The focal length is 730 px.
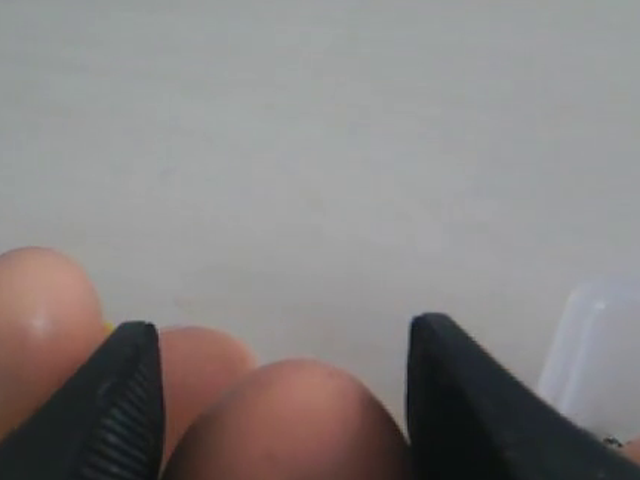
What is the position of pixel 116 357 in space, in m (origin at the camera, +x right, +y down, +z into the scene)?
(-0.028, 0.016, 0.100)

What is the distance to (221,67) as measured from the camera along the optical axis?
350 millimetres

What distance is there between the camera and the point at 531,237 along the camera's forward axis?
0.826 ft

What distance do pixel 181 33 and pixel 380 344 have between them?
219mm

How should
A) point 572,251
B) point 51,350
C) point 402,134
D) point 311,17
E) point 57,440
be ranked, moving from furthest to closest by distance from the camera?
point 311,17, point 402,134, point 572,251, point 51,350, point 57,440

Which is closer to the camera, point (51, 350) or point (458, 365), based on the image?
point (458, 365)

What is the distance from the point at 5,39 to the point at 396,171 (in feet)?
0.877

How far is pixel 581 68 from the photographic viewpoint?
11.69 inches

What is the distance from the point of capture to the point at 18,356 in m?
0.179

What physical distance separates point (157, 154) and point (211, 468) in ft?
0.841

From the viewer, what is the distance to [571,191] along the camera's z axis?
0.260 m

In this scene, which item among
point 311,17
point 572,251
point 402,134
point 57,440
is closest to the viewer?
point 57,440

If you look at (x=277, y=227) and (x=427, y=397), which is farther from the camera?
(x=277, y=227)

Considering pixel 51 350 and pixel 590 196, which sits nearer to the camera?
pixel 51 350

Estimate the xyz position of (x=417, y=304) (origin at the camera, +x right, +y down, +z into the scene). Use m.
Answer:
(0.031, 0.021, 0.244)

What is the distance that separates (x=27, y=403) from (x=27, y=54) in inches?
10.94

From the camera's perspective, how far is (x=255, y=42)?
0.357 meters

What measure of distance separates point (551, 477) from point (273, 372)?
0.134 ft

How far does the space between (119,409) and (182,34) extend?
12.43 inches

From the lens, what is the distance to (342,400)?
0.304ft

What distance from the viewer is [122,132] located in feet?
1.096

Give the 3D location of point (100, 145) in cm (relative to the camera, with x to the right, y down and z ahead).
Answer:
(-10.2, -4.3, 33.1)

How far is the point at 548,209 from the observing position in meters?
0.257
